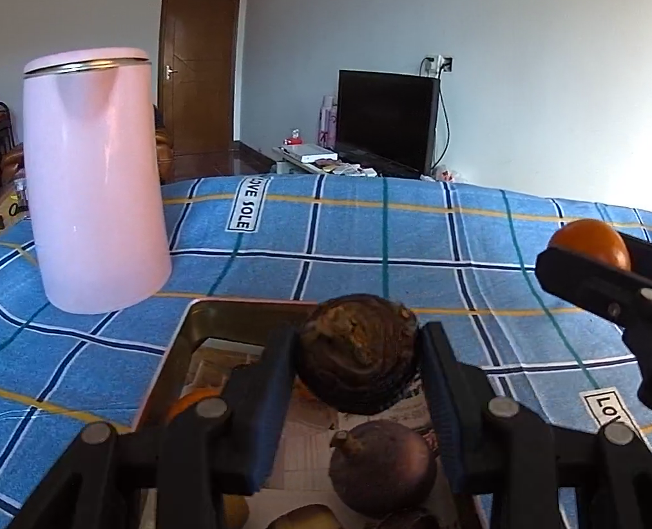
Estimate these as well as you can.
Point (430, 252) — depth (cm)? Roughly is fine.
The depth is 41 centimeters.
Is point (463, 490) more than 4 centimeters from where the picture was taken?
yes
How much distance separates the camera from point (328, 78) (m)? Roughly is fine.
I'd estimate 2.49 meters.
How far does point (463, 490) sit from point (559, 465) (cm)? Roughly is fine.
Roughly 2 centimeters.
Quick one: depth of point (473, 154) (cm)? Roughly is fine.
About 159 centimeters from the camera.
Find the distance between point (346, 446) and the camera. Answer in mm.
156 millimeters from the camera.
